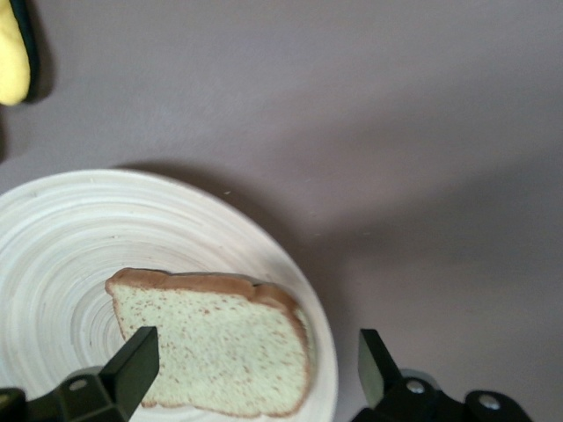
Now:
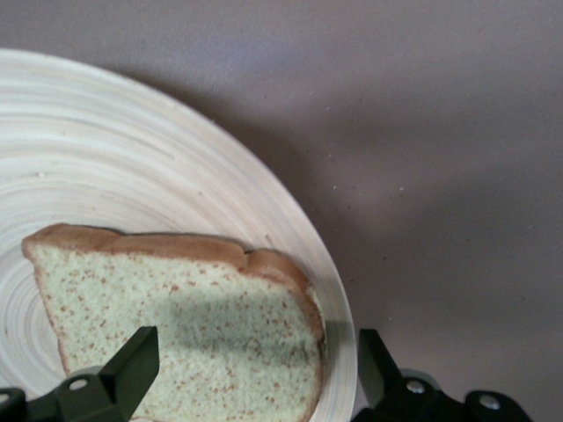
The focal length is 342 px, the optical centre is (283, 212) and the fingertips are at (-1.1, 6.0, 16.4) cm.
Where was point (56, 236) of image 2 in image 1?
[127, 277]
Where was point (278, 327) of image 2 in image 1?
[276, 337]
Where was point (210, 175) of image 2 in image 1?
[227, 236]
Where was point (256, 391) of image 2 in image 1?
[265, 383]
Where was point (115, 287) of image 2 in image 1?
[167, 311]
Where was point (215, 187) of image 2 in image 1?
[231, 243]
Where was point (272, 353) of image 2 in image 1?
[274, 355]
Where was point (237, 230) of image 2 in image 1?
[247, 270]
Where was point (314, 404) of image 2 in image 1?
[306, 392]
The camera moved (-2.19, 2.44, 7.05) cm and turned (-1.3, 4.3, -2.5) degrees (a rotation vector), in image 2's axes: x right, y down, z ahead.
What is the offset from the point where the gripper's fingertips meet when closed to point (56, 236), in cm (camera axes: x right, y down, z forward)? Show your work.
In image 1: (127, 277)
Lens distortion: small
With the camera's turn undone = (127, 277) rotated by (1.3, -4.3, 2.5) degrees = (93, 264)
Shift in x = 93 - 56 = 37 px
Pixels from centre = 93 - 283 = -190 px
Depth = (focal length · move right - pixels from centre · move ahead) / shift = (342 · (-2.19) - (-190) · 7.05) / 37 = (-748.98 - (-1339.5)) / 37 = 590.52 / 37 = 16.0 cm
Right of the camera ≈ -10.8 cm
Down from the camera ≈ 1.1 cm
Offset = (right, down, depth) - fingertips = (-10.8, 1.1, 16.0) - (-1.1, 6.0, 16.4) = (-9.7, -4.9, -0.4) cm
Between the fingers? no
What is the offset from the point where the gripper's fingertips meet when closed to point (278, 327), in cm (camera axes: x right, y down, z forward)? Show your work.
In image 1: (276, 337)
Lens distortion: small
With the camera's turn undone = (276, 337) rotated by (1.3, -4.3, 2.5) degrees = (245, 328)
Shift in x = 245 - 278 = -33 px
Pixels from centre = 245 - 283 = -38 px
Depth = (focal length · move right - pixels from centre · move ahead) / shift = (342 · (-2.19) - (-38) · 7.05) / (-33) = (-748.98 - (-267.9)) / (-33) = -481.08 / (-33) = 14.6 cm
Right of the camera = (x - centre x) · depth / focal length = (278 - 283) · 14.6 / 342 = -0.2 cm
Down from the camera = (y - centre y) · depth / focal length = (327 - 212) · 14.6 / 342 = 4.9 cm
Offset = (right, down, depth) - fingertips = (-0.2, 4.9, 14.6) - (-1.1, 6.0, 16.4) = (0.9, -1.1, -1.8) cm
Between the fingers? maybe
